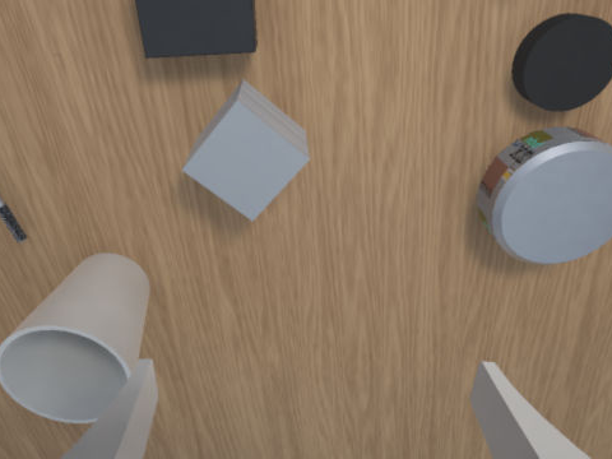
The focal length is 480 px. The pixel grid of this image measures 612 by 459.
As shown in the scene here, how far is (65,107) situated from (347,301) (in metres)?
0.240

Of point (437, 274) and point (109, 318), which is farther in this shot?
point (437, 274)

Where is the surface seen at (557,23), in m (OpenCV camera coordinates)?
(0.135, -0.110, 0.266)

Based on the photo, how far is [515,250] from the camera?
313 mm

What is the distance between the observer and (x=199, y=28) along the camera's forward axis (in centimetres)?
24.3

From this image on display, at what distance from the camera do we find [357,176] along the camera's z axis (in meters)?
0.321

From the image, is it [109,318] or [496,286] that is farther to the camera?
[496,286]

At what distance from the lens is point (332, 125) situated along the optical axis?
0.302 m

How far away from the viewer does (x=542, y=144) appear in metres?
0.291

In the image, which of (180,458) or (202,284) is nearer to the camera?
(202,284)

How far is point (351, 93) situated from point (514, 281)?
19.3 cm

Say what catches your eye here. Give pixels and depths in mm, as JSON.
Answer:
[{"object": "cap", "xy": [566, 61], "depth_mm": 275}, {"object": "cup", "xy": [73, 361], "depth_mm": 320}, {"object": "cube", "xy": [247, 152], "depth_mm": 255}, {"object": "can", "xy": [556, 195], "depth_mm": 295}, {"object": "block", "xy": [196, 27], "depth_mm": 243}]

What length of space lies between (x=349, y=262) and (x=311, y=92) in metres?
0.128

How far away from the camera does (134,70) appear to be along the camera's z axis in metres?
0.279

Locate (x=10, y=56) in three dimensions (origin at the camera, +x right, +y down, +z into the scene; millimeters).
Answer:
(-175, -103, 270)

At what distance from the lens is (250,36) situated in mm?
247

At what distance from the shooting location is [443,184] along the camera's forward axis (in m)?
0.327

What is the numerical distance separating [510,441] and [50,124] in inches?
11.82
